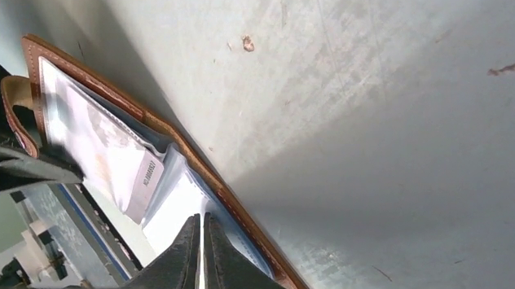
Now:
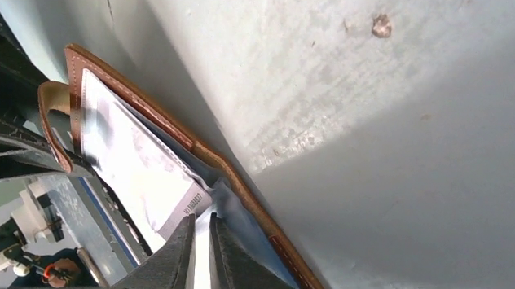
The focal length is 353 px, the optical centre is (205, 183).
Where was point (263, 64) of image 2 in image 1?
[188, 80]
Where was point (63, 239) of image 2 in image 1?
[66, 277]
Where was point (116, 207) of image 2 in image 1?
[107, 228]
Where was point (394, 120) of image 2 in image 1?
[271, 107]
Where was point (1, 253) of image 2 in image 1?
out of view
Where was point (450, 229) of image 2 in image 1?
[323, 184]
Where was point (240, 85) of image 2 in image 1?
[177, 98]
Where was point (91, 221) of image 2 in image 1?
[88, 247]
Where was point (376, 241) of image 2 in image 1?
[287, 206]
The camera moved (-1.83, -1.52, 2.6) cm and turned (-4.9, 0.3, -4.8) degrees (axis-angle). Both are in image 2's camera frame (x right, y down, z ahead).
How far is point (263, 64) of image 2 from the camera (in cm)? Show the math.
Same point in image 1: (188, 80)
Lens distortion: small
With the camera's turn undone = (188, 80) rotated by (4.9, -0.3, 4.8) degrees = (196, 45)
Parallax in x = 196 − 263 = -67 px
Pixels from centre = 196 − 205 = -9 px
Depth = (focal length × move right − pixels from centre × move ahead) / parallax = (353 × (-1.83) − (-9) × 2.6) / (-67) = (-645.99 − (-23.4)) / (-67) = -622.59 / (-67) = 9.3 cm
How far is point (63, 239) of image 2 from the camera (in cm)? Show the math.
Same point in image 1: (66, 277)
Lens distortion: small
With the camera's turn undone = (66, 277) rotated by (4.9, -0.3, 4.8) degrees = (60, 234)
Parallax in y = 234 − 239 = -5 px, too small to triangulate
Depth ≈ 108.3 cm
